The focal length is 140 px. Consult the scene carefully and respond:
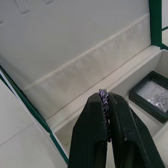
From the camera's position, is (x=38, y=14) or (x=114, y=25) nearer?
(x=38, y=14)

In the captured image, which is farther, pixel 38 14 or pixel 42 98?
pixel 42 98

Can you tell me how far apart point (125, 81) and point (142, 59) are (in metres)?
0.057

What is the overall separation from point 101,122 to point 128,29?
7.55 inches

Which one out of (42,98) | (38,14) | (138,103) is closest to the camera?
(38,14)

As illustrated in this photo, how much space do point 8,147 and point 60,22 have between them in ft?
0.762

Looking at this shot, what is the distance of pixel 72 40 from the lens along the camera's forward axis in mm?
170

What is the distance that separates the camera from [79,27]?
170mm

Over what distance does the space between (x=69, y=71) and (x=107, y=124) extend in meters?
0.114

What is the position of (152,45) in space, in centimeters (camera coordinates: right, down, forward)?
(12.8, -7.2, 24.9)

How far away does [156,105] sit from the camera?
229 mm

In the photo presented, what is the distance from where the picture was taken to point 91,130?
0.209 feet

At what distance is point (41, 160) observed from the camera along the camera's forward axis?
22.6 centimetres

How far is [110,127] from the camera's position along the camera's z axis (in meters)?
0.080

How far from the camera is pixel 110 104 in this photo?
83mm

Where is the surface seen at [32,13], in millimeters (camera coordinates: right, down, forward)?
(-50, -69, 138)

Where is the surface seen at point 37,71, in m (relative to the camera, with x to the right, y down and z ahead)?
(-0.053, -0.014, 0.163)

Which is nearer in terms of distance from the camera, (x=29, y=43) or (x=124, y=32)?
(x=29, y=43)

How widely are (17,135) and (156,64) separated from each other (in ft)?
0.961

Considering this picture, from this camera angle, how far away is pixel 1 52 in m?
0.137

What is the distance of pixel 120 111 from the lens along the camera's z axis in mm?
71

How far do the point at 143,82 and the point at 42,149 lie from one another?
0.702 ft

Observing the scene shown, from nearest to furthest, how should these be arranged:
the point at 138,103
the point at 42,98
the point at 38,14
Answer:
the point at 38,14 → the point at 42,98 → the point at 138,103
